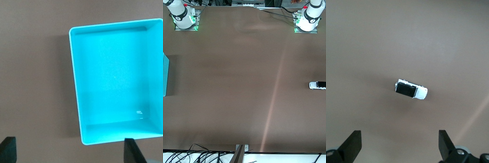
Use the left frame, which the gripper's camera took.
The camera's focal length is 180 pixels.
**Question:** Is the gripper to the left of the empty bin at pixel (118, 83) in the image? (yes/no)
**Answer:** Yes

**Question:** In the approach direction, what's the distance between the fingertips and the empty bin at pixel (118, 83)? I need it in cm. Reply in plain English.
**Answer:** Measured along the approach axis, the fingertips are short of the empty bin at pixel (118, 83) by 42.2 centimetres.

